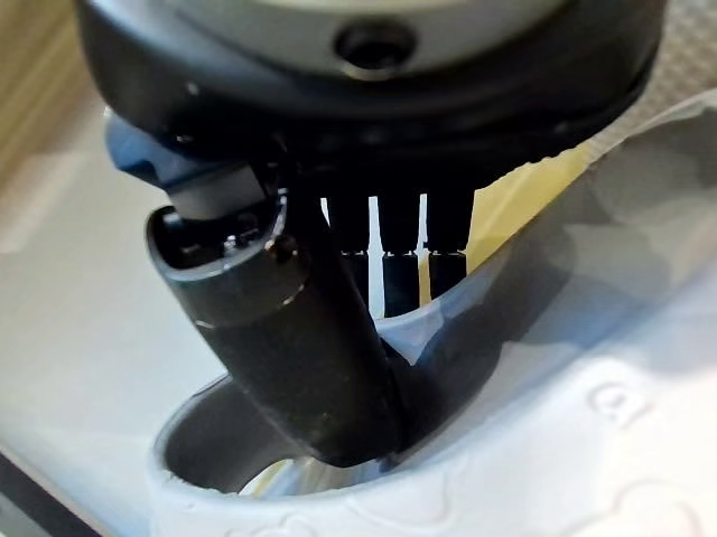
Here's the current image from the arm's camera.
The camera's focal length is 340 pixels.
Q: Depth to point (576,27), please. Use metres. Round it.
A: Somewhere near 0.04 m.
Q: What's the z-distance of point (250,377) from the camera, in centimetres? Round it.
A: Maybe 7 cm.
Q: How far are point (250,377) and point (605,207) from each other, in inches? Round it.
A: It's about 5 in.
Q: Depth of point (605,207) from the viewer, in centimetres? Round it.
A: 11 cm or so.
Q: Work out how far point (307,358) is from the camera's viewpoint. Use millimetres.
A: Point (307,358) sits about 71 mm away.
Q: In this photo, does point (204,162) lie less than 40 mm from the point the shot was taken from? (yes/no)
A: no
